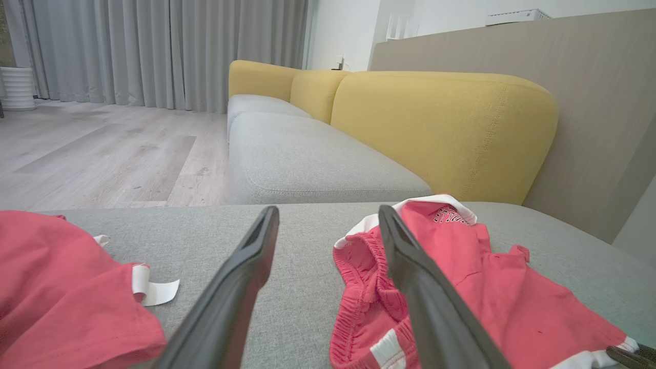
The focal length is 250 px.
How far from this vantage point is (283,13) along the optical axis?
10.031 ft

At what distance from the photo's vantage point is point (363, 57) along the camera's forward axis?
1.831 metres

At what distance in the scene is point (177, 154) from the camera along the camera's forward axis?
63.50 inches

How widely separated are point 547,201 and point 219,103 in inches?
135.88

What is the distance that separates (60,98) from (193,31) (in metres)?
1.644

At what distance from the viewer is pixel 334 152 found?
0.787 meters

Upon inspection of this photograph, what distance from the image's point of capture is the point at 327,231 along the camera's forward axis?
340 millimetres

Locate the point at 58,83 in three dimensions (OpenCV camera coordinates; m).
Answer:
(-2.939, -1.221, 2.541)

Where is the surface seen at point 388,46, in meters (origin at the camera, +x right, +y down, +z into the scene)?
(0.383, -0.955, 1.583)

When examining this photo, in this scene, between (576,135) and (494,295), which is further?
(576,135)

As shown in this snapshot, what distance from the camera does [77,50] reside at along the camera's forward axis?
2.500 m

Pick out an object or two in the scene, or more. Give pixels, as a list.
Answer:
- shorts (461, 287)

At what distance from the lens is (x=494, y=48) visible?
942 mm

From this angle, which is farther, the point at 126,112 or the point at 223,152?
the point at 126,112

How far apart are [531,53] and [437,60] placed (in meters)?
0.449

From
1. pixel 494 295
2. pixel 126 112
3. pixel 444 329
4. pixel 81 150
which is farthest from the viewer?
pixel 126 112

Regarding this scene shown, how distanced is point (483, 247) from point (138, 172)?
153.5 centimetres

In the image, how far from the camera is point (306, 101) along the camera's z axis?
2054 mm
